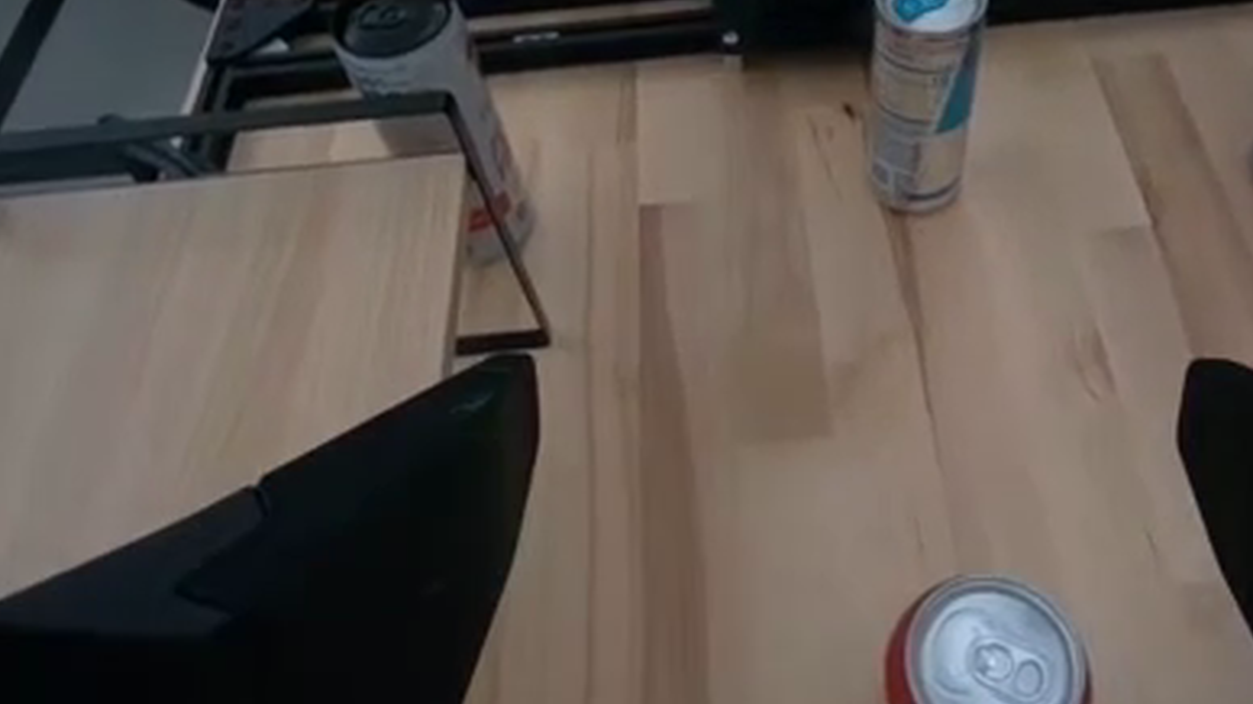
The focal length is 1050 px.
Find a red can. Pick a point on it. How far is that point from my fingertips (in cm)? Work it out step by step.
Where the fingertips would meet: at (872, 413), depth ≈ 11.0 cm
Red can: at (986, 673), depth ≈ 32.0 cm
Ahead = object depth - fingertip depth = 32.0 - 11.0 = 21.0 cm
Right of the fingertips ≈ 5.5 cm
Down from the fingertips ≈ 11.7 cm
Distance = sqrt(ahead^2 + right^2 + down^2) = sqrt(21.0^2 + 5.5^2 + 11.7^2) = 24.7 cm
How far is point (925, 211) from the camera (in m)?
0.58
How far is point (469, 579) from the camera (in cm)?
8.8
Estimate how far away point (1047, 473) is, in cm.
48.5
